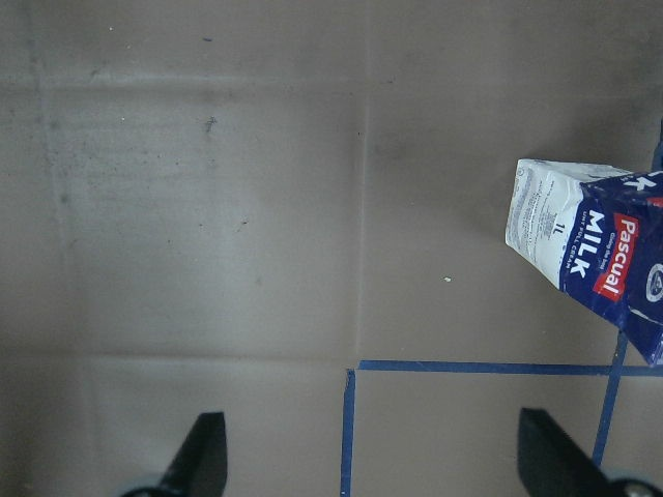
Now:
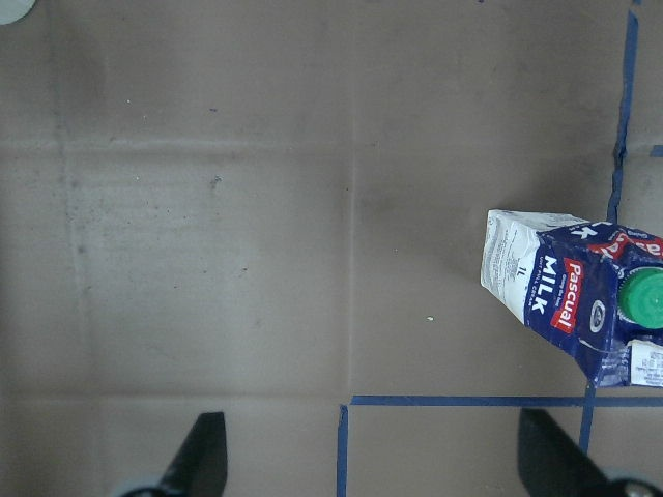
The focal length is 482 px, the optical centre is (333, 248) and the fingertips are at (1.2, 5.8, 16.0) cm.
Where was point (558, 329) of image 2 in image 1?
[603, 296]
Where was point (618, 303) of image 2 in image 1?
out of view
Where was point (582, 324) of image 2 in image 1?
[634, 291]
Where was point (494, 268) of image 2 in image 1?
[524, 225]
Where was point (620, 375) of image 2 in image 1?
out of view
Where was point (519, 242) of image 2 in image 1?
[557, 195]
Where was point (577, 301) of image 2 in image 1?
[628, 264]
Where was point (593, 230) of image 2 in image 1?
[650, 181]
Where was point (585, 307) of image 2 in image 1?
[639, 271]
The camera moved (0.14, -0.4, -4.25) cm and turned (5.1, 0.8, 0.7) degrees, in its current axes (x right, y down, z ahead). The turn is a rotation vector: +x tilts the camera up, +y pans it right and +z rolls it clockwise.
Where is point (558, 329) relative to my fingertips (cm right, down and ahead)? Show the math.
Match in image 1: (603, 296)
Lens distortion: small
Without the rotation = (603, 296) rotated by (-5.1, -0.8, -0.7) degrees = (598, 336)
Shift in x = 598 - 558 = 40 px
Pixels from centre = 598 - 333 = 265 px
Depth = (focal length × move right - pixels from centre × move ahead) / shift = (482 × 0.14 - 265 × (-4.25)) / 40 = (67.48 - (-1126.25)) / 40 = 1193.73 / 40 = 29.8 cm
Right of the camera = (x - centre x) × depth / focal length = (558 - 333) × 29.8 / 482 = 13.9 cm
Down from the camera = (y - centre y) × depth / focal length = (329 - 248) × 29.8 / 482 = 5.0 cm
From the fingertips = (right, down, depth) - fingertips = (13.9, 5.0, 29.8) - (1.2, 5.8, 16.0) = (12.7, -0.8, 13.8) cm
Between the fingers? no
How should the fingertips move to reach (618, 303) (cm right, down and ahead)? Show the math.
Match in image 1: out of view, so can't triangulate
Depth ≈ 25.8 cm
Right of the camera = (x - centre x) × depth / focal length = (618 - 333) × 25.8 / 482 = 15.3 cm
Down from the camera = (y - centre y) × depth / focal length = (303 - 248) × 25.8 / 482 = 2.9 cm
From the fingertips = (right, down, depth) - fingertips = (15.3, 2.9, 25.8) - (1.2, 5.8, 16.0) = (14.1, -2.9, 9.8) cm
Between the fingers? no
